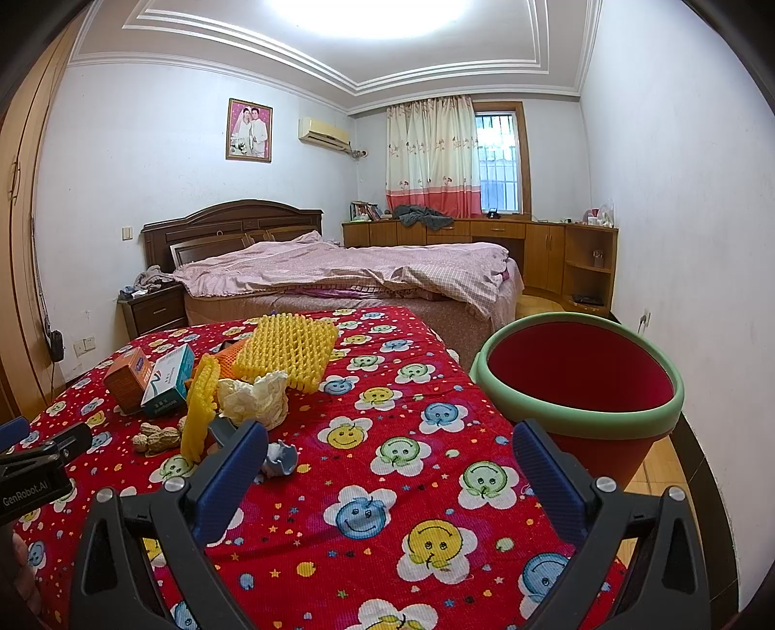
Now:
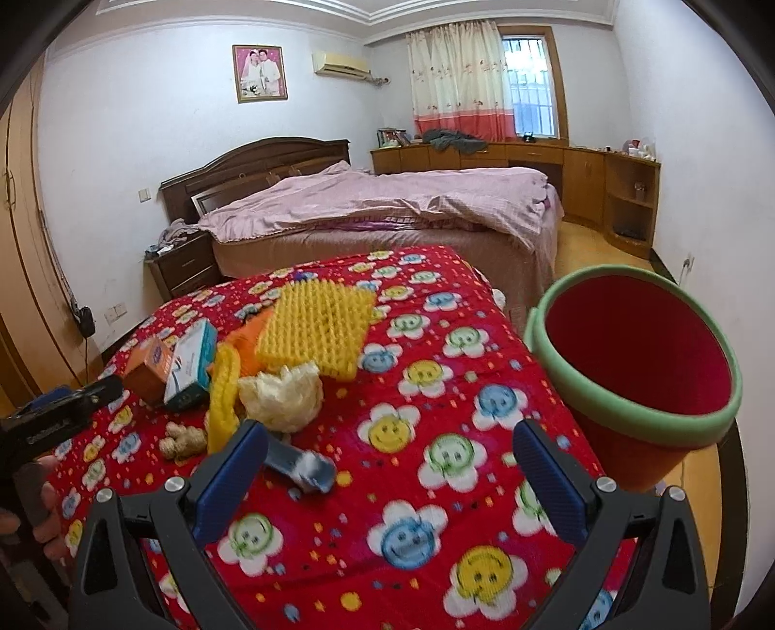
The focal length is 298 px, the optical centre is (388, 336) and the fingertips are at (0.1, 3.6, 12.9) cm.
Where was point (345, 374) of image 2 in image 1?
[309, 387]
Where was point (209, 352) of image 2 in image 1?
[188, 369]
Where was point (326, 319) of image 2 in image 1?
[296, 344]
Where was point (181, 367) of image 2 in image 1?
[161, 378]
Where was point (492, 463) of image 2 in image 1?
[436, 457]
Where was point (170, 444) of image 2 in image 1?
[143, 438]
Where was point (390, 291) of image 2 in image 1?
[351, 338]
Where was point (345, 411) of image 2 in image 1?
[307, 421]
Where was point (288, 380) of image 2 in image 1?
[262, 382]
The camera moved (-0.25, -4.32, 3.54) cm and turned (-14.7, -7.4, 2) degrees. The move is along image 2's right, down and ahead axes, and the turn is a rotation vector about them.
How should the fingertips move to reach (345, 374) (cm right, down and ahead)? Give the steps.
Same point in image 1: (309, 387)
Lens distortion: small
Without the rotation = (309, 387) rotated by (14.7, 7.4, -2) degrees = (350, 312)
Parallax in y = 312 - 374 = -62 px
Pixels from centre = 312 - 336 = -24 px
Depth = (focal length * move down - pixels from centre * move ahead) / parallax = (298 * (-4.32) - (-24) * 3.54) / (-62) = (-1287.36 - (-84.96)) / (-62) = -1202.4 / (-62) = 19.4 cm
Right of the camera = (x - centre x) * depth / focal length = (345 - 388) * 19.4 / 298 = -2.8 cm
Down from the camera = (y - centre y) * depth / focal length = (374 - 336) * 19.4 / 298 = 2.5 cm
From the fingertips = (right, down, depth) - fingertips = (-2.8, 2.5, 19.4) - (0.1, 3.6, 12.9) = (-2.9, -1.1, 6.5) cm
Between the fingers? no
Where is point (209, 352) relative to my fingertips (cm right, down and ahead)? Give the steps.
Same point in image 1: (188, 369)
Lens distortion: too large to triangulate
Estimated depth: about 24.5 cm
Right of the camera: about -16.9 cm
Down from the camera: about 1.5 cm
From the fingertips = (right, down, depth) - fingertips = (-16.9, 1.5, 24.5) - (0.1, 3.6, 12.9) = (-17.0, -2.1, 11.6) cm
Between the fingers? no
